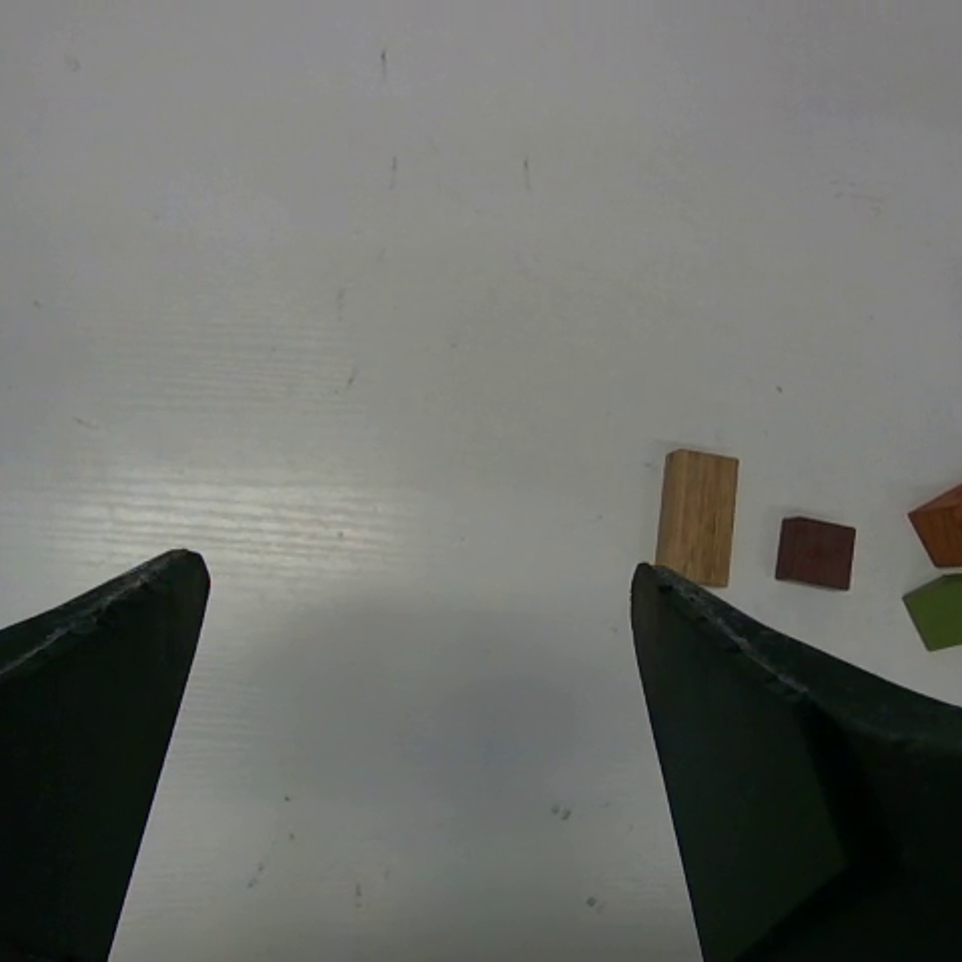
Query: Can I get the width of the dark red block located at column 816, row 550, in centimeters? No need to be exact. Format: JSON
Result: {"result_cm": 3}
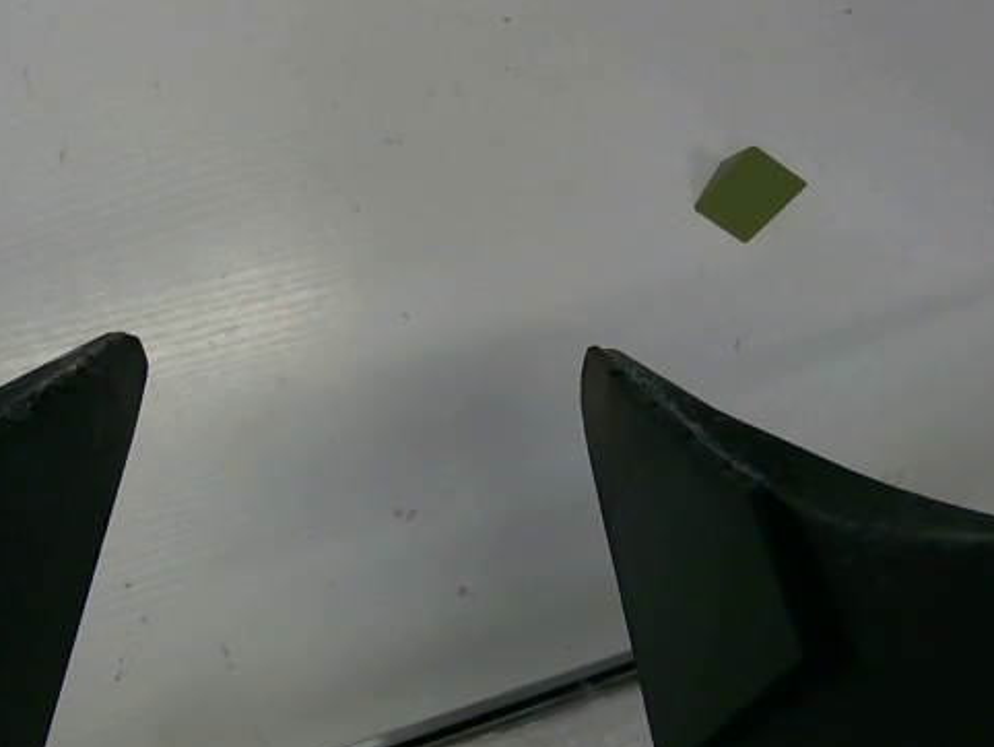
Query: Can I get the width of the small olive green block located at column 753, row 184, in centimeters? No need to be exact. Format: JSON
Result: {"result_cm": 3}
